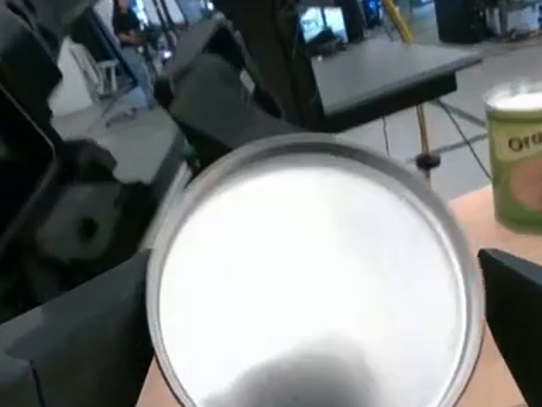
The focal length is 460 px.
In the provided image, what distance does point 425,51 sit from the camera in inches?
36.00

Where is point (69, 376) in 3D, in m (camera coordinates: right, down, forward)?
(-0.029, 0.025, 0.069)

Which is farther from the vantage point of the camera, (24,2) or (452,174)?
(452,174)

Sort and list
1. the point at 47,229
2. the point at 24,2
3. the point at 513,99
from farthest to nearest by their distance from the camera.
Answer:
the point at 513,99, the point at 24,2, the point at 47,229

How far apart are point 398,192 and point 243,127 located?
2.29 inches

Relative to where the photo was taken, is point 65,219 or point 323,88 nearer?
point 65,219

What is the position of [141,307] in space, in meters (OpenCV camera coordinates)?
(-0.025, 0.020, 0.091)

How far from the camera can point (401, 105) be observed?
79.8 centimetres

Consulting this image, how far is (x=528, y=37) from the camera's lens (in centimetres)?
417.8

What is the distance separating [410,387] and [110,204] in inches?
3.82

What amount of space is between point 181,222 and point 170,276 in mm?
11

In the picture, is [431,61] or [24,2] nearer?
[24,2]

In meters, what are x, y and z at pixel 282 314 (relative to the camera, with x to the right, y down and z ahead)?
(0.002, 0.022, 0.093)

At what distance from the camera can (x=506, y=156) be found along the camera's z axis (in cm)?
31.5

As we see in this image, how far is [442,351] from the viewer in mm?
91

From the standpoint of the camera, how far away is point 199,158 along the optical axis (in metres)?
0.15

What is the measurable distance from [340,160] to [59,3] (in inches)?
6.38

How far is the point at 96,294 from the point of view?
81 millimetres

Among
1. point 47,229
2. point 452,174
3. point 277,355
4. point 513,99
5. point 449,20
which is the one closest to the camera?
point 277,355

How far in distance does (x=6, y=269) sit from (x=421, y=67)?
2.681ft

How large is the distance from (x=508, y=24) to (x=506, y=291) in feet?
17.08

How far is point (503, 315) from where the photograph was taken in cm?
9.7

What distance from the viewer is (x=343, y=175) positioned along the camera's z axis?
10.6cm
